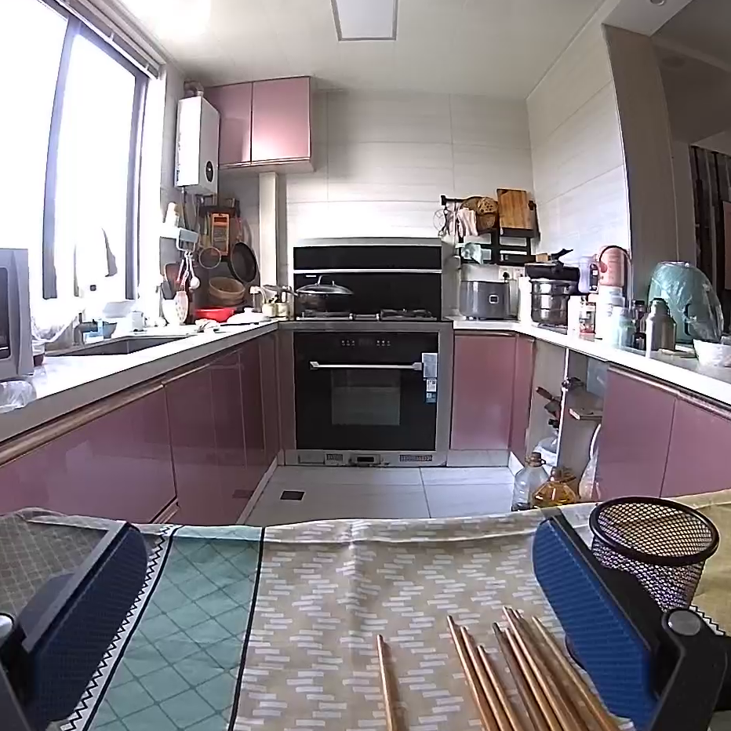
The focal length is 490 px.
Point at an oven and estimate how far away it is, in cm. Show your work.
Pixel: (372, 386)
Opposite edges: (292, 391), (450, 394)
Size in the image = sqrt((450 - 292)^2 + (394 - 391)^2) = 158 px
Real size ≈ 81.9 cm
Distance = focal length * real size / size in the image = 490 * 81.9 / 158 = 254.0 cm
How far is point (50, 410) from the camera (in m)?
0.665
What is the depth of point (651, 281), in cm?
163.3
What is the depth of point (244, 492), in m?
1.923
